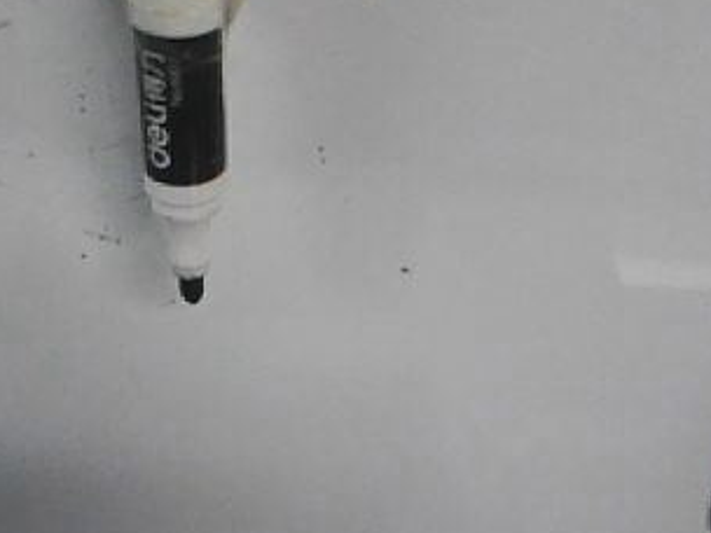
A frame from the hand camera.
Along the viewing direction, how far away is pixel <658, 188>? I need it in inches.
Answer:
9.2
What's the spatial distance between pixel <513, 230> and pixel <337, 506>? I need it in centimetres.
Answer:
9.3
